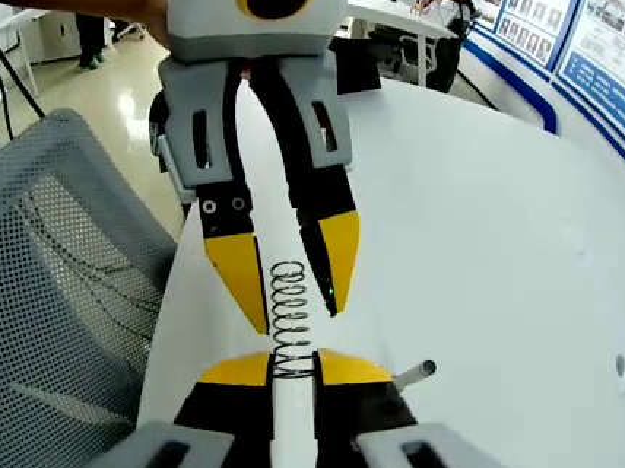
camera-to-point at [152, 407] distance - 18 centimetres.
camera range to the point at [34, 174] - 14 centimetres.
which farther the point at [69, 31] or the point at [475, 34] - The point at [475, 34].
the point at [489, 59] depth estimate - 269 centimetres.
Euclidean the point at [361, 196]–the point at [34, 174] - 33 centimetres.
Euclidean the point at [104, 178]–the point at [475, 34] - 425 centimetres.
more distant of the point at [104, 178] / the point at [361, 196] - The point at [361, 196].
